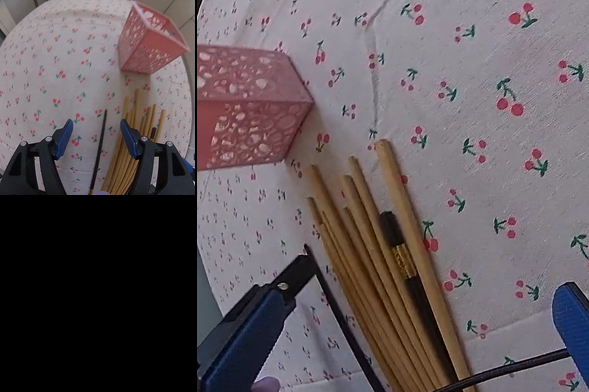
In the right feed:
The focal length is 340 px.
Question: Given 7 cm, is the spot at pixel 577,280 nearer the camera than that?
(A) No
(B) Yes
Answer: A

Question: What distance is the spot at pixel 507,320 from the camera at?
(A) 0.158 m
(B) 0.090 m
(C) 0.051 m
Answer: A

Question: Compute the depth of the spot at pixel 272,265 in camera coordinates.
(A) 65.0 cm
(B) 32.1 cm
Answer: B

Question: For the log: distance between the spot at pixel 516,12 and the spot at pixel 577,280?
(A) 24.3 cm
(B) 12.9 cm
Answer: B

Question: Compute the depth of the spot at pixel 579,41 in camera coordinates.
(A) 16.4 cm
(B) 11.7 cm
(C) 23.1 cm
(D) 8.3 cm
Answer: B

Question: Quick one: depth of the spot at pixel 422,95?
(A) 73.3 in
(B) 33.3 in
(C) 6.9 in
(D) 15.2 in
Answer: C

